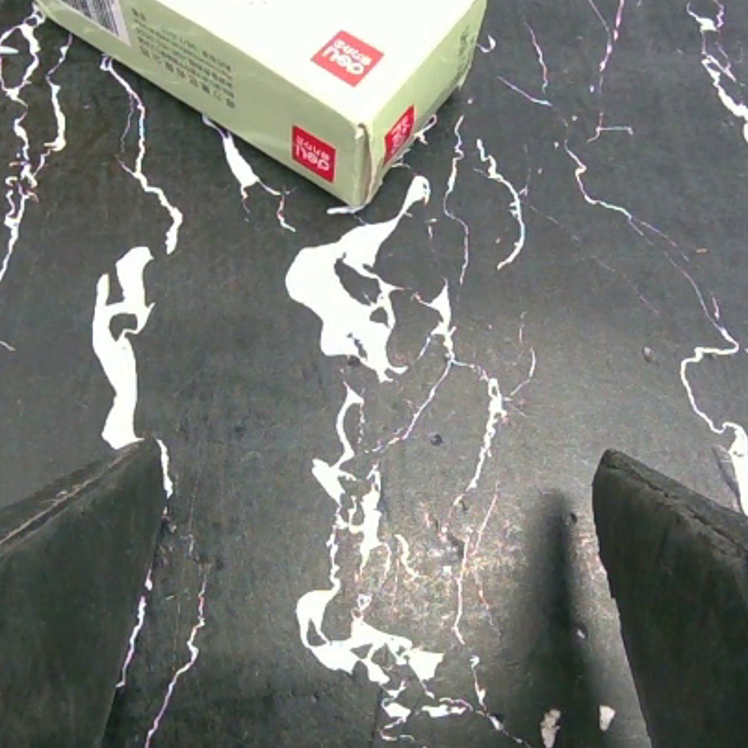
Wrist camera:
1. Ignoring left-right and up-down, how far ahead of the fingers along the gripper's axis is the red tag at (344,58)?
76 millimeters
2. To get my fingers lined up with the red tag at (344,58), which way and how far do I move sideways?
6 millimeters to the left
